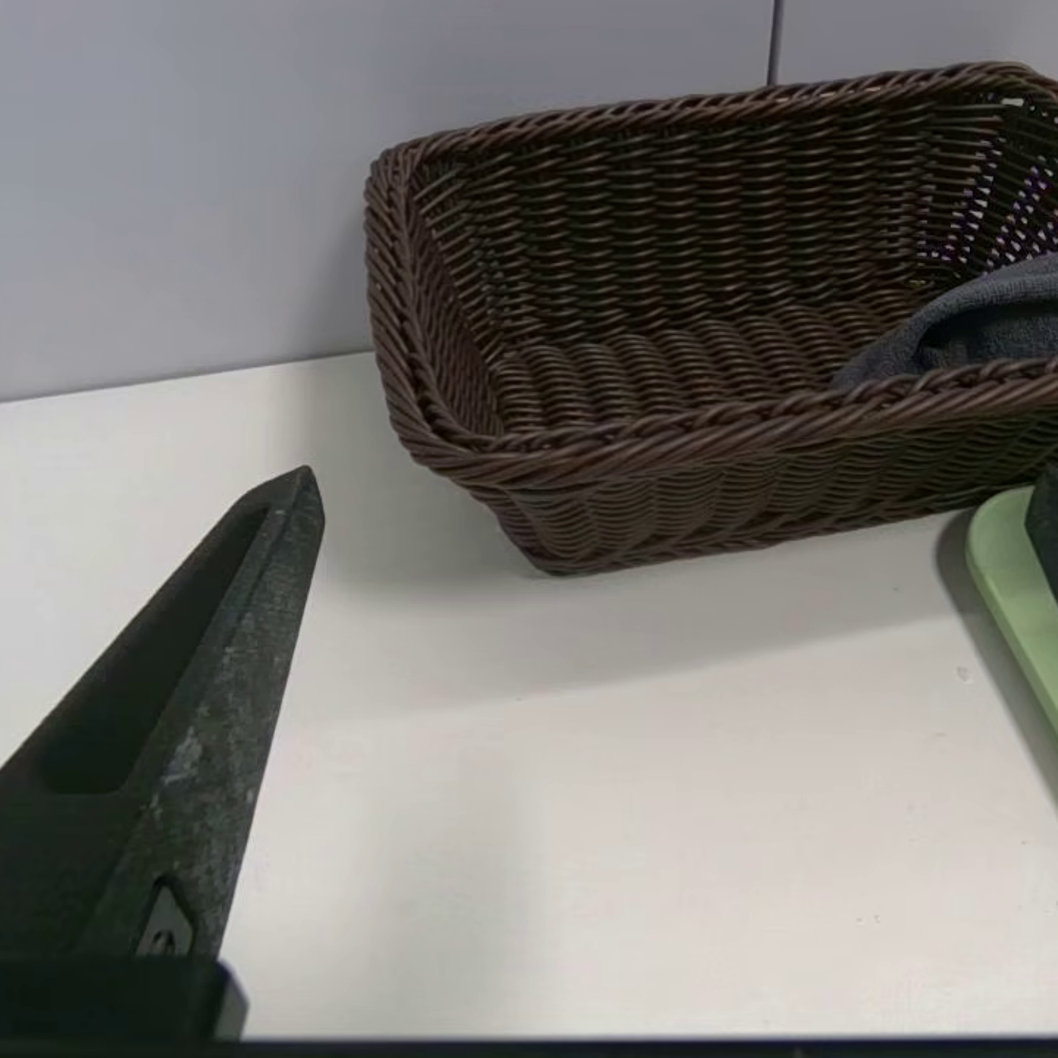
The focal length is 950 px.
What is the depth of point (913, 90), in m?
0.40
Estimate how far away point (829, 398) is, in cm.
28.2
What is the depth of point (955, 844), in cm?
29.1
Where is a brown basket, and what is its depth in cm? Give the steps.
Location: (647, 259)
Edges: (796, 87), (862, 525)
Size in the image = √((862 - 796)² + (525 - 87)²) = 443 px
Real size ≈ 18.8 cm
Distance = focal length · real size / size in the image = 950 · 18.8 / 443 = 40.3 cm
